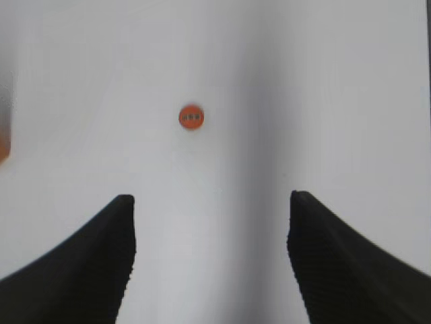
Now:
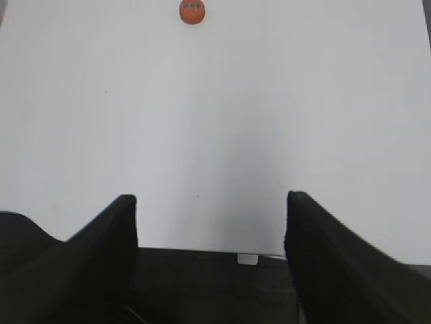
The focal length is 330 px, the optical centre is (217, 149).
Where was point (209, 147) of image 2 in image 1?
[209, 268]
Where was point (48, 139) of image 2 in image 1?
hidden
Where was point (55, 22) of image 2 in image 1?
[62, 159]
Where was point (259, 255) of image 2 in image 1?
out of view
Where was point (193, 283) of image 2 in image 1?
hidden
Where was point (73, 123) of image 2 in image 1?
hidden
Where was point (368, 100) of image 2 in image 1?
[353, 212]
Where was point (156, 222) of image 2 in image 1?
out of view
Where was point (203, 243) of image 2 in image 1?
out of view
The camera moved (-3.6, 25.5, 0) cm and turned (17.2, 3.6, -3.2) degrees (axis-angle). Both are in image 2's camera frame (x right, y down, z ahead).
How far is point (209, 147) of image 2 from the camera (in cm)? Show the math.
Same point in image 1: (209, 268)
Lens distortion: small
Corrected for the turn = (209, 268) rotated by (-17.2, -3.6, 3.2) degrees = (174, 397)
Shift in y = 397 − 147 = 250 px
Pixels from centre = 397 − 149 = 248 px
Depth = (focal length × move down − pixels from centre × move ahead) / shift = (330 × 25.5 − 248 × 0) / 250 = (8415 − 0) / 250 = 8415 / 250 = 33.7 cm
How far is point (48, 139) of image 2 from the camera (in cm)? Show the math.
Same point in image 1: hidden, so can't triangulate
Depth by eye ≈ 32.8 cm
